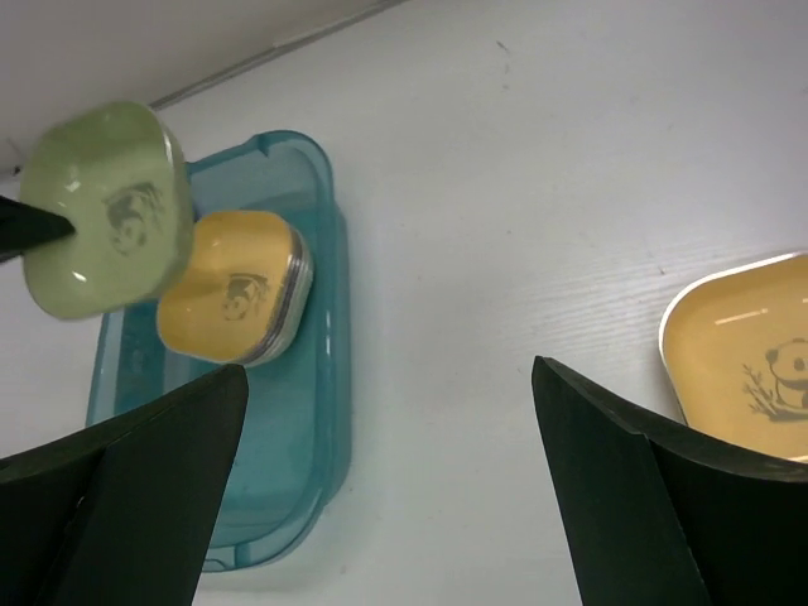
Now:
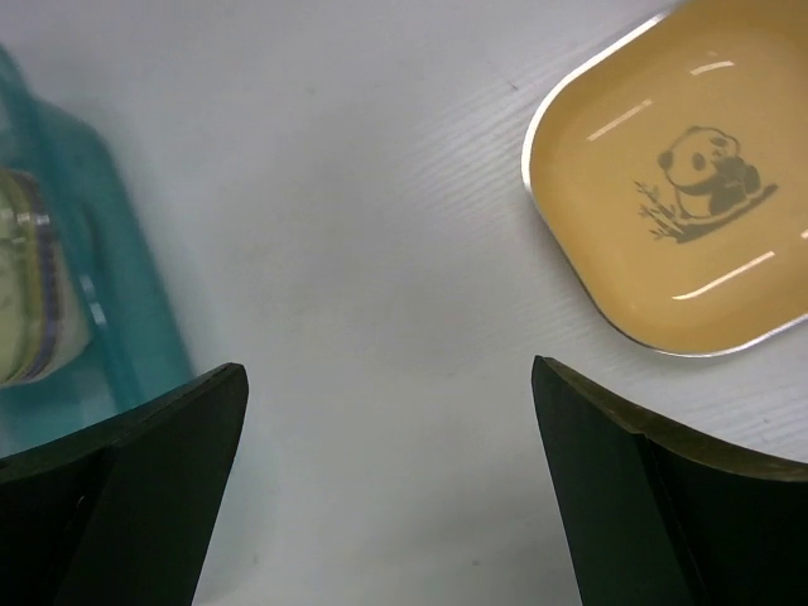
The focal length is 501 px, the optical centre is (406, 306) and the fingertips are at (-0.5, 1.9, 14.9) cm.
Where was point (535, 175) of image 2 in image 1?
[667, 336]
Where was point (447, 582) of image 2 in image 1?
out of view
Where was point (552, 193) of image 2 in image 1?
[677, 354]
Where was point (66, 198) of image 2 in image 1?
[314, 250]
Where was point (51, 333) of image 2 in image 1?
[269, 343]
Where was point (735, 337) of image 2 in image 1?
out of view
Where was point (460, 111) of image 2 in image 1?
[616, 277]
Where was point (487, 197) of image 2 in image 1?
[622, 342]
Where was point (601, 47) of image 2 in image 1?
[739, 263]
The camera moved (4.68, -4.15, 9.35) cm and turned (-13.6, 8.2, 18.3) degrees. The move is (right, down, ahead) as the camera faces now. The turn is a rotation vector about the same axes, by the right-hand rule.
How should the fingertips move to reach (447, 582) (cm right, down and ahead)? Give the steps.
In image 1: out of view, so can't triangulate
Depth by eye ≈ 29.0 cm
Right of the camera ≈ 2.4 cm
Down from the camera ≈ 16.2 cm
Offset = (right, down, depth) - fingertips = (2.4, 16.2, 29.0) - (-0.5, 1.9, 14.9) = (2.9, 14.3, 14.1) cm
Between the fingers? no
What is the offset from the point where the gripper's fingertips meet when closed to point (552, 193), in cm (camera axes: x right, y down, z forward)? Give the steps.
In image 1: (677, 354)
Lens distortion: small
With the camera's turn undone = (677, 354) rotated by (13.6, -8.2, -18.3) degrees = (579, 163)
Disparity in y = 163 - 193 = -30 px
Pixels from centre = 163 - 306 = -143 px
Depth = (focal length × move down - pixels from centre × move ahead) / disparity = (501 × (-4.15) - (-143) × 9.35) / (-30) = (-2079.15 - (-1337.05)) / (-30) = -742.1 / (-30) = 24.7 cm
Right of the camera = (x - centre x) × depth / focal length = (552 - 406) × 24.7 / 501 = 7.2 cm
Down from the camera = (y - centre y) × depth / focal length = (193 - 306) × 24.7 / 501 = -5.6 cm
Offset = (right, down, depth) - fingertips = (7.2, -5.6, 24.7) - (-0.5, 1.9, 14.9) = (7.7, -7.5, 9.8) cm
Between the fingers? no
